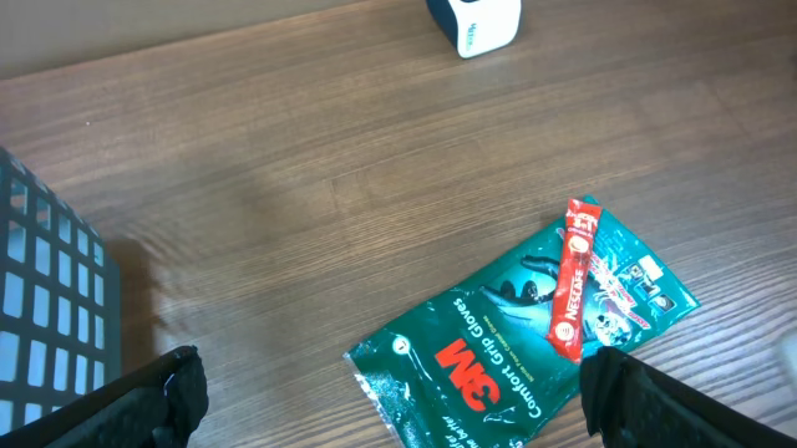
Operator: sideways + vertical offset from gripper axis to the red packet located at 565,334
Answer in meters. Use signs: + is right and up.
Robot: 0.142, -0.162
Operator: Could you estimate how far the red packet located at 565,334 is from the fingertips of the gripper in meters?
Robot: 0.292
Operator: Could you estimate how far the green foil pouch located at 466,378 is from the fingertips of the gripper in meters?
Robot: 0.256
